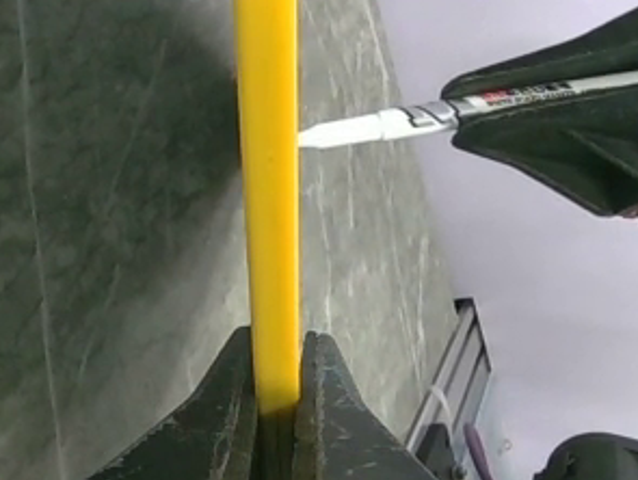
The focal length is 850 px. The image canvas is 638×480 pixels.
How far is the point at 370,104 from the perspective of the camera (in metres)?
0.59

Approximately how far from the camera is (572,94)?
0.864ft

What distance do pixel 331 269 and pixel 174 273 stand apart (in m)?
0.16

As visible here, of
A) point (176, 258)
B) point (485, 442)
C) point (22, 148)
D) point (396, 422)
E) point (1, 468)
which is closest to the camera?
point (1, 468)

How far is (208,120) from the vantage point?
0.37 metres

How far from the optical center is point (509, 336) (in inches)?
29.61

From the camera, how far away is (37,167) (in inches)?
10.26

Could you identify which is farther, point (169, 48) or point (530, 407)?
point (530, 407)

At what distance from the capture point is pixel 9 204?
0.25 meters

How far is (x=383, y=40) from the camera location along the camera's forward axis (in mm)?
652

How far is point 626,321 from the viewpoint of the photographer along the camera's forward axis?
2.363ft

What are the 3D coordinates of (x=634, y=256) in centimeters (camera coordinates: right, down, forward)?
(26.1, 1.4, 69.6)

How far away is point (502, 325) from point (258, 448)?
0.68m

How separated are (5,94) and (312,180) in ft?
0.75

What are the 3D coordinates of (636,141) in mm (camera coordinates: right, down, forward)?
(105, -33, 279)

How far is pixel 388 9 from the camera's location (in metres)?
0.68

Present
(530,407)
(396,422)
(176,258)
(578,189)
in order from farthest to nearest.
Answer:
(530,407) > (396,422) > (176,258) > (578,189)

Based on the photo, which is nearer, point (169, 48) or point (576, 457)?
point (169, 48)

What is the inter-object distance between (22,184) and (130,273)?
56 mm

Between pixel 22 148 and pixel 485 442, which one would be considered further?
pixel 485 442

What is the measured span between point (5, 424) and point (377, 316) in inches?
12.50

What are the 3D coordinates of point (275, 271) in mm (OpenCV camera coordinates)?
(-5, 4, 97)

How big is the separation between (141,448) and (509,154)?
0.21 metres
